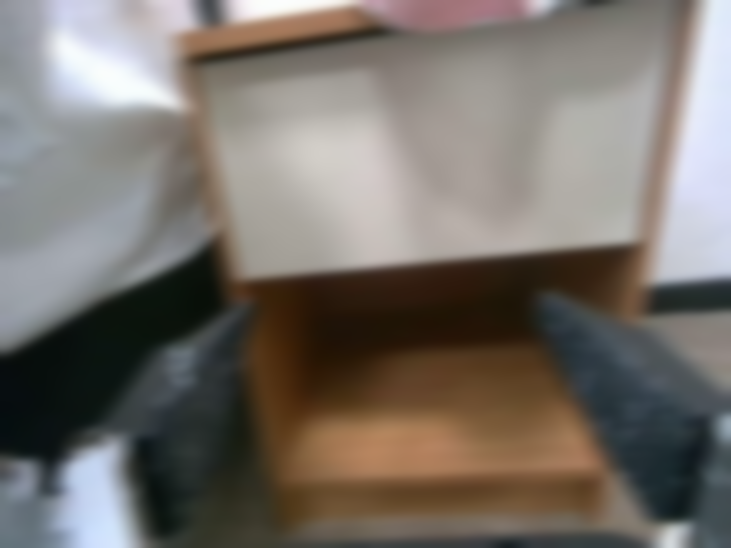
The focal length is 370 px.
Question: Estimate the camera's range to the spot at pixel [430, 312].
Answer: Roughly 69.2 cm

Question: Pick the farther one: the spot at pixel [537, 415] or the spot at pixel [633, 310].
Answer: The spot at pixel [537, 415]

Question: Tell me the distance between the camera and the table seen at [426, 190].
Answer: Roughly 32.3 cm

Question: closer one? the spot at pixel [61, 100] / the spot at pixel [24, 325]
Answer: The spot at pixel [24, 325]

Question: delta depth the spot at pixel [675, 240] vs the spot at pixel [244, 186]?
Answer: Roughly 35.2 cm

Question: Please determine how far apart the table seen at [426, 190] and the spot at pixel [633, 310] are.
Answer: Roughly 22.4 cm

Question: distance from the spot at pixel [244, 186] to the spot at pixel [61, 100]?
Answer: Roughly 13.2 cm

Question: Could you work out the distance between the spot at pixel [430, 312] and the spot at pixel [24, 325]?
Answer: Roughly 57.5 cm

